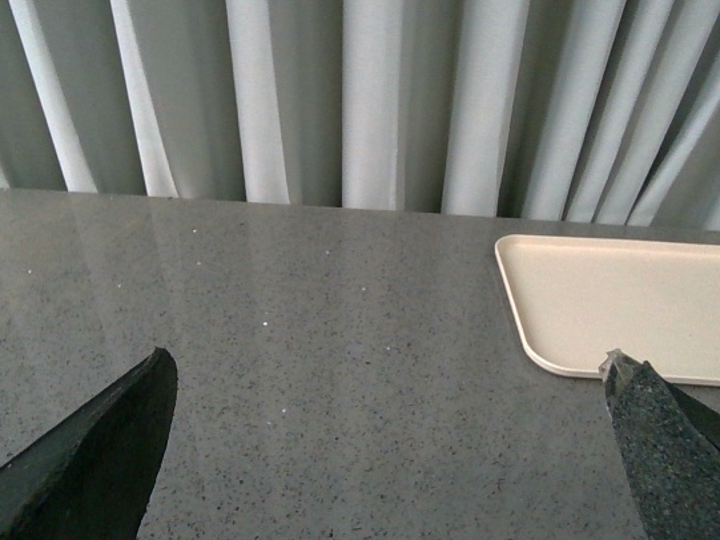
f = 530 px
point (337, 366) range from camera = 0.442 meters
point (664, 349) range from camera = 0.475 meters
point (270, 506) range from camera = 0.334 meters
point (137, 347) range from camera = 0.453 meters
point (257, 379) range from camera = 0.425 meters
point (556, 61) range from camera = 0.593 meters
